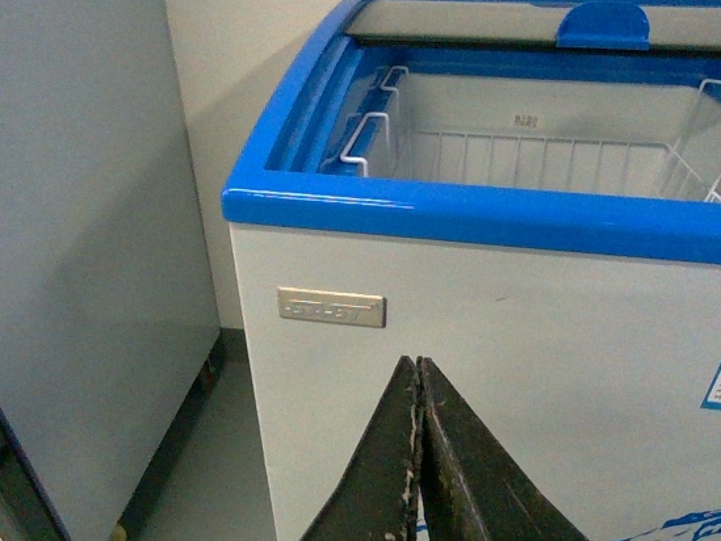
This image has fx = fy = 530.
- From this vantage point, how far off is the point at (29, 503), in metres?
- The camera is 0.624 metres from the point at (29, 503).
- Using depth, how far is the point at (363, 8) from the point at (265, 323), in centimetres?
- Around 41.9 centimetres.
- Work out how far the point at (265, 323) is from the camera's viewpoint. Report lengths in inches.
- I'd say 13.7 inches.
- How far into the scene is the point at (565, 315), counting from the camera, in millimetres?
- Around 304 millimetres.
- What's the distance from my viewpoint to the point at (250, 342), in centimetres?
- It's roughly 36.1 centimetres from the lens.
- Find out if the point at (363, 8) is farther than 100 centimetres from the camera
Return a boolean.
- false
